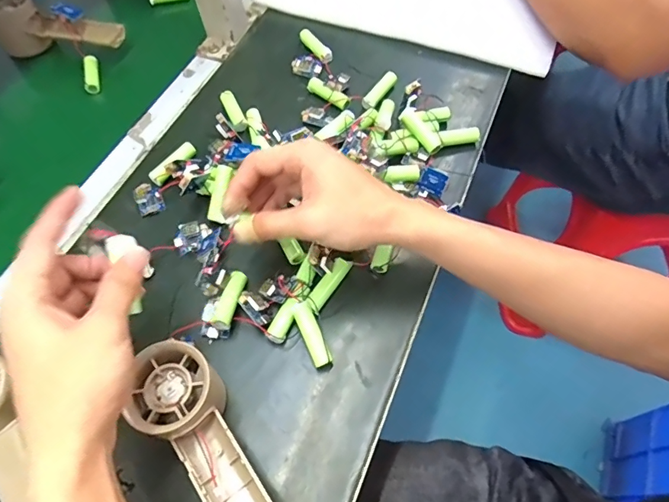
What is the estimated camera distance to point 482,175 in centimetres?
96.8

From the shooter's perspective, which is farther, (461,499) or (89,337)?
(461,499)

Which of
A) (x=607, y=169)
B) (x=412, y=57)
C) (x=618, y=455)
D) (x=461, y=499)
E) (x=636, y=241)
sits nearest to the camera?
(x=461, y=499)

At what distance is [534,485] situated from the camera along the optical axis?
43.2 cm

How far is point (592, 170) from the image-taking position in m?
0.728

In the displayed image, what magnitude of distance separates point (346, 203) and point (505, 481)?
1.105 ft

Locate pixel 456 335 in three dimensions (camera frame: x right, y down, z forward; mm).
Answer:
(298, 208, 1112)

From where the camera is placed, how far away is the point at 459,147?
44.5cm

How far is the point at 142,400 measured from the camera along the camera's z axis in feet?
0.956

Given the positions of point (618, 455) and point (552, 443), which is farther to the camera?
point (552, 443)

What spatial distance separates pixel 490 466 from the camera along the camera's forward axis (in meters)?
0.454

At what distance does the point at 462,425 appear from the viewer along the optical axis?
113.7cm

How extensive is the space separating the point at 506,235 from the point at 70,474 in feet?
0.971

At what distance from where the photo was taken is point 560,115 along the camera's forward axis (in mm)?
693

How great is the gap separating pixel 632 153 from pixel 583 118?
8.8cm

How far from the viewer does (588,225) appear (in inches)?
34.62

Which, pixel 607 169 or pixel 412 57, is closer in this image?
pixel 412 57

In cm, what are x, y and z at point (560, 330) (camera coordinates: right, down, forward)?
(17.2, 6.1, 34.6)

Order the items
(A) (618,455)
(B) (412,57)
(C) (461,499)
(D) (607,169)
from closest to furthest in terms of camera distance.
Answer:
1. (C) (461,499)
2. (B) (412,57)
3. (D) (607,169)
4. (A) (618,455)

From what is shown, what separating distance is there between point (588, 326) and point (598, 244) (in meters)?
0.671

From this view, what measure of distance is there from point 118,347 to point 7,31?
0.490m

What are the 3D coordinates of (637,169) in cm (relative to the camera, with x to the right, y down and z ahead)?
(45.5, -12.2, 68.2)

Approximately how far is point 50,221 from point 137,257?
0.165 feet
